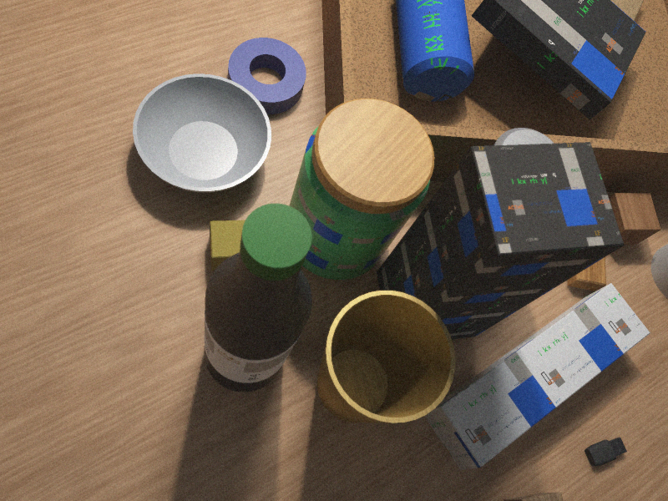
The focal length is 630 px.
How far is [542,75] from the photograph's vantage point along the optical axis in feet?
1.802

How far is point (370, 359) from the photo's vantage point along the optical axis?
1.624 feet

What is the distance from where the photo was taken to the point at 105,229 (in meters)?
0.497

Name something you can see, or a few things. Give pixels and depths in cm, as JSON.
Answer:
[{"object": "cup", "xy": [386, 360], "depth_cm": 48.5}, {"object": "box", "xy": [535, 377], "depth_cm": 47.7}, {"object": "bottle", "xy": [258, 300], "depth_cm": 30.8}, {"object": "block", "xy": [635, 216], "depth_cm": 55.5}]

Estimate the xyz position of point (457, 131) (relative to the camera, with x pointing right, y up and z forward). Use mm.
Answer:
(98, 94, 503)

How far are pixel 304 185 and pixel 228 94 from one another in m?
0.156

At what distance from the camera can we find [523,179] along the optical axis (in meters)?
0.339

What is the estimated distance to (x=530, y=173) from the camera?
1.122 feet

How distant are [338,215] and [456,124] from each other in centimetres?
23.6

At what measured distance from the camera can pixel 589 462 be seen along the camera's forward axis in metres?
0.501

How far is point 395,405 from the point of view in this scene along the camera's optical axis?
0.451 meters

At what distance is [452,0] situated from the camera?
0.567 metres

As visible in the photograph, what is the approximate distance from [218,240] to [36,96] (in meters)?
0.206

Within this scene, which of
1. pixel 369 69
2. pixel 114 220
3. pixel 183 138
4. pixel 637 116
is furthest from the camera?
pixel 637 116

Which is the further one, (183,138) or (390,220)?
(183,138)

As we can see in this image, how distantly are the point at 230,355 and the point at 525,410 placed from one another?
0.230 m

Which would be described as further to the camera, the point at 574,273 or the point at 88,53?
the point at 88,53

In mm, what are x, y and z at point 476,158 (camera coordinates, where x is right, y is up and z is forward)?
(76, 49, 339)
